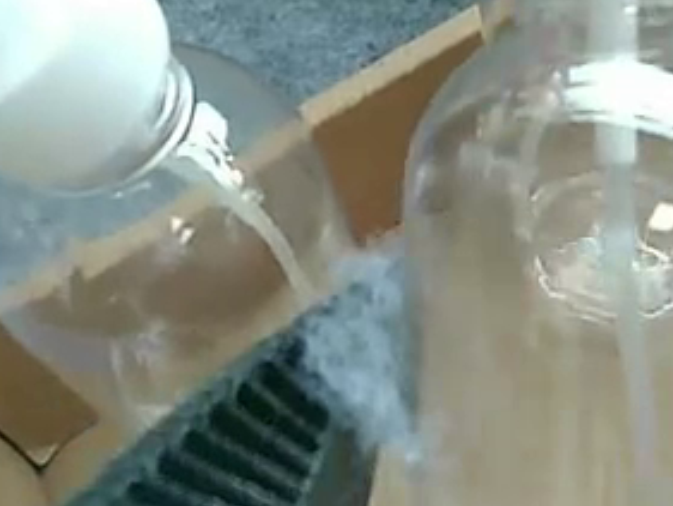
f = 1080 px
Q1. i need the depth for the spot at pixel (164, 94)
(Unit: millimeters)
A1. Looks like 109 mm.

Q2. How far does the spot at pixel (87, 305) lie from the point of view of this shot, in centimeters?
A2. Roughly 12.1 cm.

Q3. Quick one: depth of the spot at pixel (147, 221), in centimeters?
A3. Approximately 11.5 cm.

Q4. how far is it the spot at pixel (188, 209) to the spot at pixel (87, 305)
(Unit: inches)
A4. 0.6 in

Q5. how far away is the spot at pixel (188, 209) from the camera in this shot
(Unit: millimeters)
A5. Roughly 117 mm.

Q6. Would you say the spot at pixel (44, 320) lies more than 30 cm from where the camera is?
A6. No.

